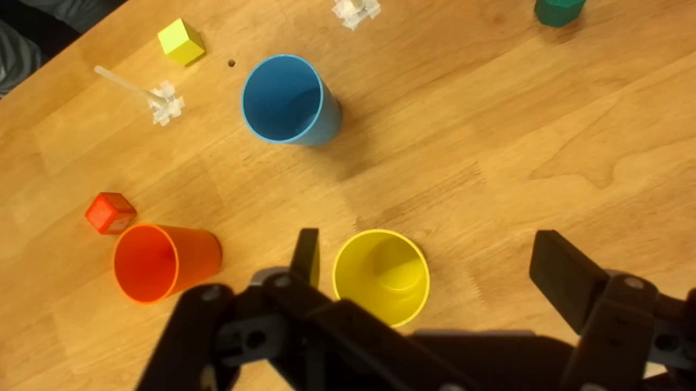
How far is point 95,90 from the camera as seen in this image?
1.673 feet

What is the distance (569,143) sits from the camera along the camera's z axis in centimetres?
35.1

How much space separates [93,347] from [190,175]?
0.261 m

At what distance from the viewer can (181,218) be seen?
47.1 cm

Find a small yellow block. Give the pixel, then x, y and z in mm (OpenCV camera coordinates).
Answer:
[181,40], at (-183, -173, 439)

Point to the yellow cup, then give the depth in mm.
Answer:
[383, 276], 396 mm

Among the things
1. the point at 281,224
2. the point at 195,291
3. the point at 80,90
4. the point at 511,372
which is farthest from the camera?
the point at 80,90

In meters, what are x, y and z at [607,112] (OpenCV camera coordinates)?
(0.222, -0.074, 0.343)

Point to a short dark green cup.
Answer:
[562,10]

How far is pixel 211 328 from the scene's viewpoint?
0.310 feet

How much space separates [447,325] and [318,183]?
0.190m

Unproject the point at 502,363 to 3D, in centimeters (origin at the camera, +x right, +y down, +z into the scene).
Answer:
(3.3, 3.6, 8.6)

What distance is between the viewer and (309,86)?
0.397 meters

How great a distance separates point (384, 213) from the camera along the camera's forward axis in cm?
39.9

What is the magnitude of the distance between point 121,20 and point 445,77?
0.409 metres

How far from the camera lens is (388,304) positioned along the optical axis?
0.361 meters

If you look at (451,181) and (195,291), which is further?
(451,181)

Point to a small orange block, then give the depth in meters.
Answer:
[107,212], 0.462 meters

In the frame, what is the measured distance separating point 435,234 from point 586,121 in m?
0.163

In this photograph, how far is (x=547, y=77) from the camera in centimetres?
35.8

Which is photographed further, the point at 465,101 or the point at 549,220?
the point at 465,101

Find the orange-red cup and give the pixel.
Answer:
(157, 264)

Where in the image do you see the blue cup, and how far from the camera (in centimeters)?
(285, 100), 40.5 centimeters
